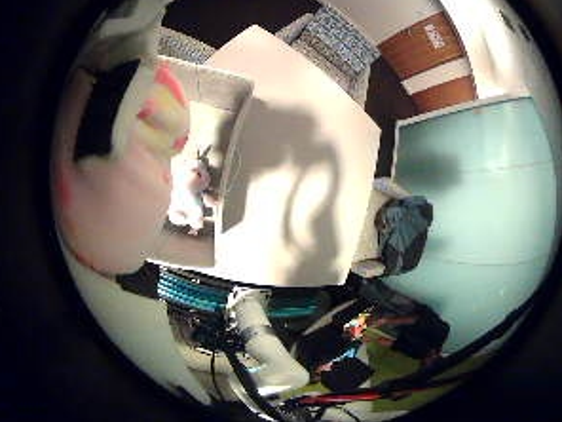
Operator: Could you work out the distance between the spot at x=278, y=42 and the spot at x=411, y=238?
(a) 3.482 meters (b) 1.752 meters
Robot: (b) 1.752 meters
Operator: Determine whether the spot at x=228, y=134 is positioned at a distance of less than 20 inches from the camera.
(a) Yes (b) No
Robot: (a) Yes
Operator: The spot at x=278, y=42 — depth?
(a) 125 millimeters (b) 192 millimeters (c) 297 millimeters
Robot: (c) 297 millimeters
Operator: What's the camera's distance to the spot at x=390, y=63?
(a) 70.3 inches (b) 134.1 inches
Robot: (a) 70.3 inches
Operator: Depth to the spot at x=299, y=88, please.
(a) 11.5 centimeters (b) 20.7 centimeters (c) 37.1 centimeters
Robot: (c) 37.1 centimeters
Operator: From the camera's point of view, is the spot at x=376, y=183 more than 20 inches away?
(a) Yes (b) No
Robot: (a) Yes
